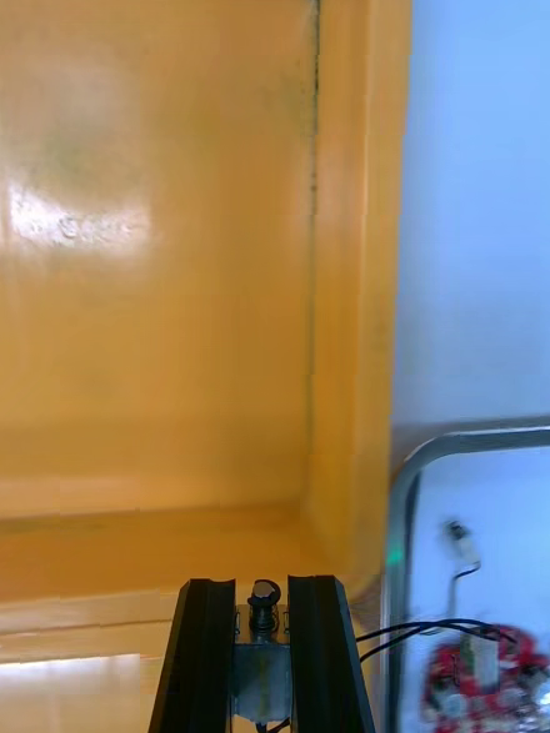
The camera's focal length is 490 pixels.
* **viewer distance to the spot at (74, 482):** 263 millimetres
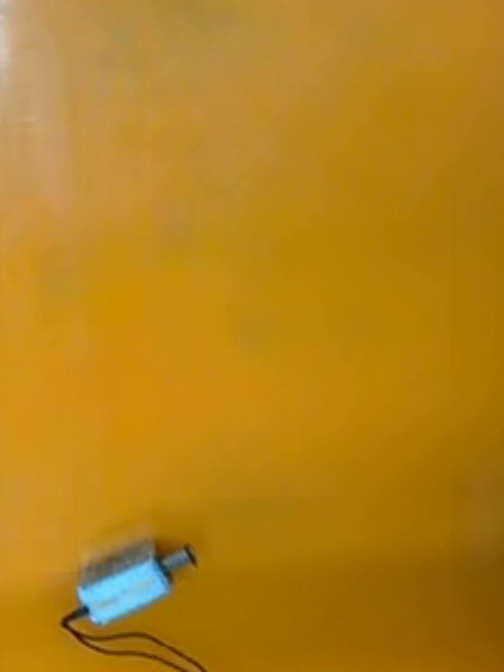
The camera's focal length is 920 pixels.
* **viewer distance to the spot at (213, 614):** 227 millimetres
